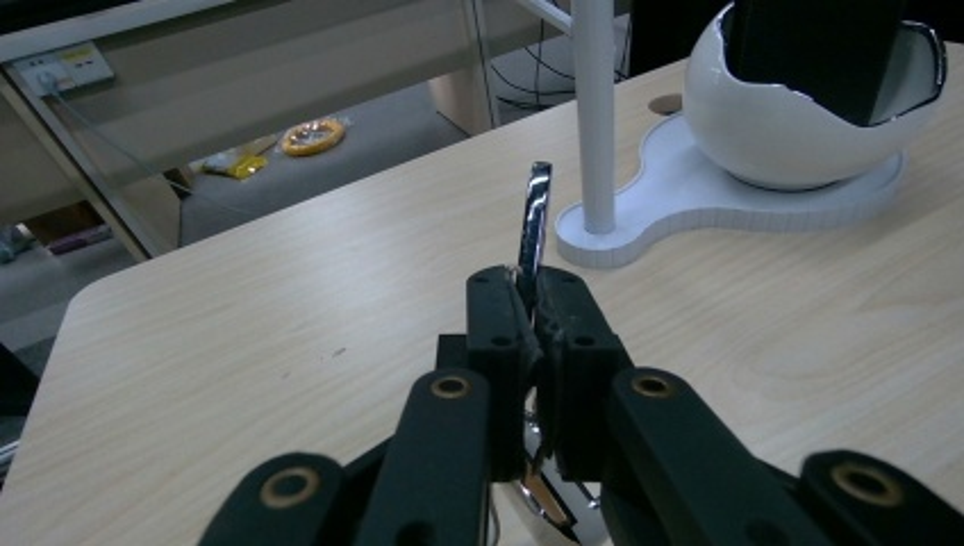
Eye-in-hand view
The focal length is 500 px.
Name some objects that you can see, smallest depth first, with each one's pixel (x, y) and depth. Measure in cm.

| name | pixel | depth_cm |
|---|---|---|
| white power strip | [80, 64] | 120.8 |
| yellow plastic bag | [235, 164] | 215.9 |

